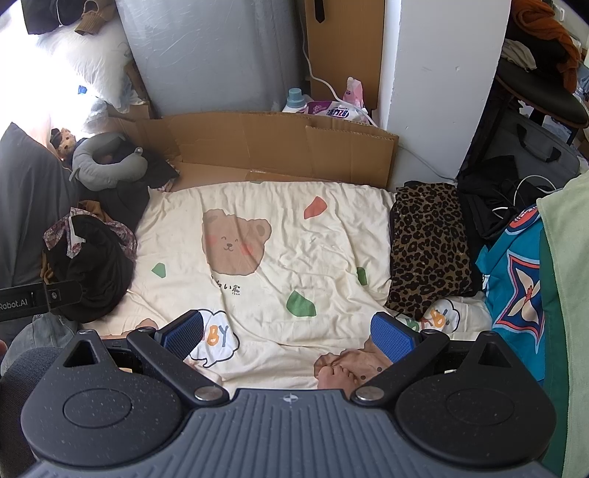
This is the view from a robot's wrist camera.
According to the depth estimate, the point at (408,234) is 61.7 centimeters from the camera.
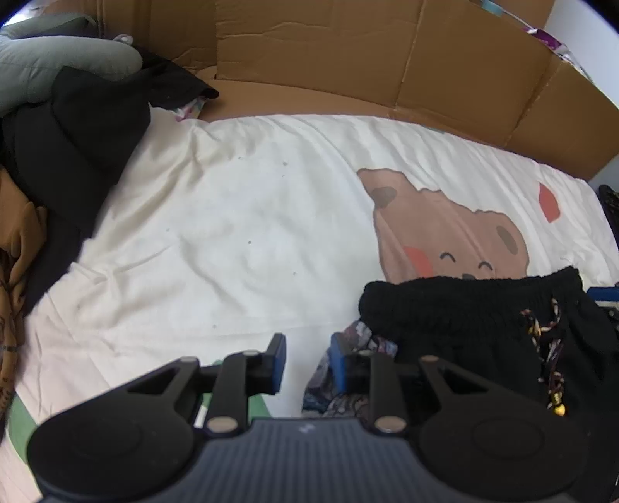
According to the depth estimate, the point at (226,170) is 23.7 centimeters from the camera.
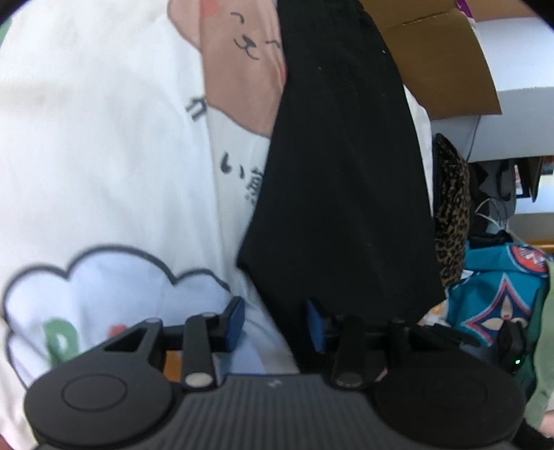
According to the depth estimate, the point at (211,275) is 13.7 centimeters from the camera.
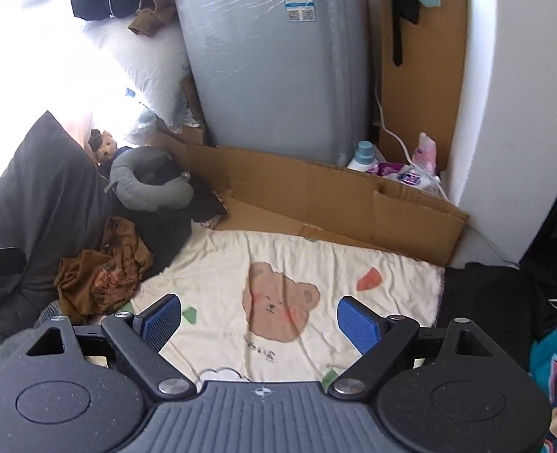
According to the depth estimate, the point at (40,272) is 64.9 centimeters from the camera.
